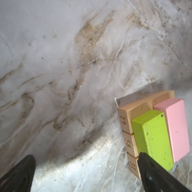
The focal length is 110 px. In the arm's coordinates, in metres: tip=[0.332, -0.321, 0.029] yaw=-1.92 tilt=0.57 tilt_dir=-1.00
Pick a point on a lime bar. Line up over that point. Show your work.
Lime bar: at (153, 139)
Where the gripper would land: (78, 151)
Error right in the image ~ 0.066 m
Error up in the image ~ 0.012 m
Image right, in the arm's axes = (cos(yaw), sin(yaw)) = (cos(-1.92), sin(-1.92)) = (-0.342, -0.940)
Image up, in the arm's axes = (-sin(yaw), cos(yaw)) = (0.940, -0.342)
Move = error right * image right + error up * image up = 0.066 * (-0.342, -0.940) + 0.012 * (0.940, -0.342) = (-0.011, -0.066) m
Goal = tip + move = (0.332, -0.321) + (-0.011, -0.066) = (0.321, -0.387) m
Length of the move = sqrt((-0.011)**2 + (-0.066)**2) = 0.067 m
Lined up to begin with (within 0.02 m)? 0.067 >= 0.02, so no
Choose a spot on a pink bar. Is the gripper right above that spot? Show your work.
Pink bar: at (174, 127)
Where the gripper would land: (78, 151)
Error right in the image ~ 0.096 m
Error up in the image ~ 0.020 m
Image right, in the arm's axes = (cos(yaw), sin(yaw)) = (cos(-1.92), sin(-1.92)) = (-0.342, -0.940)
Image up, in the arm's axes = (-sin(yaw), cos(yaw)) = (0.940, -0.342)
Move = error right * image right + error up * image up = 0.096 * (-0.342, -0.940) + 0.020 * (0.940, -0.342) = (-0.014, -0.097) m
Goal = tip + move = (0.332, -0.321) + (-0.014, -0.097) = (0.318, -0.418) m
Length of the move = sqrt((-0.014)**2 + (-0.097)**2) = 0.098 m
Lined up (within 0.02 m)? 0.098 >= 0.02, so no
